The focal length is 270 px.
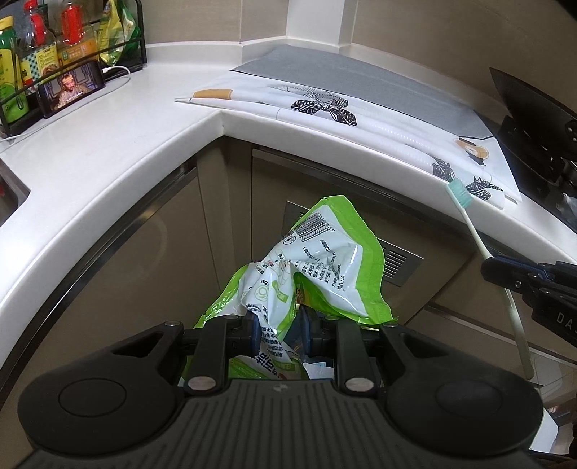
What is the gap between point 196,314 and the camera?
515mm

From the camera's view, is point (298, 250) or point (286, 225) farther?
point (286, 225)

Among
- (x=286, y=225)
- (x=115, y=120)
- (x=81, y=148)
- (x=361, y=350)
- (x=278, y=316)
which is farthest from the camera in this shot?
(x=286, y=225)

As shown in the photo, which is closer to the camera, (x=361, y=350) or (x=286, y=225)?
(x=361, y=350)

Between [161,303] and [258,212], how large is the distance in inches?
8.75

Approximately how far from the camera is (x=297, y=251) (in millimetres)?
144

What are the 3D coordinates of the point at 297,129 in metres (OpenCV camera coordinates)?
(0.017, -0.130, 0.293)

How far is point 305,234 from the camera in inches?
5.98

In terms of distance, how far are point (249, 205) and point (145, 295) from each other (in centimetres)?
22.8

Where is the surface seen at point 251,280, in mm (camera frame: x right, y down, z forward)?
(-17, 21, 139)

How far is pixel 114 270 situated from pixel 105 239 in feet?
0.15

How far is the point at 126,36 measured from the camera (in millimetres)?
423

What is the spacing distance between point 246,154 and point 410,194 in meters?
0.23

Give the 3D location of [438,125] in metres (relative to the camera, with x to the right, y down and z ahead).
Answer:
(0.263, -0.197, 0.367)

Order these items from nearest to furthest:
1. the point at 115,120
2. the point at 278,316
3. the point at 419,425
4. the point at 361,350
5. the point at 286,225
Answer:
the point at 419,425, the point at 361,350, the point at 278,316, the point at 115,120, the point at 286,225

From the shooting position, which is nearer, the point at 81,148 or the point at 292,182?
the point at 81,148

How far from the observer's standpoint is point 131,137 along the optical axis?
0.880ft

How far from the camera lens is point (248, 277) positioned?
143 millimetres

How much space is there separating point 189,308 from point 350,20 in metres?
0.83

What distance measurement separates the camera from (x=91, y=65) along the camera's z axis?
37.3cm

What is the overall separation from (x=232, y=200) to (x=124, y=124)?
0.758 ft

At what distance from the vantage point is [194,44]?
1.509 feet

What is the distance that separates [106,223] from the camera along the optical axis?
21.8 cm
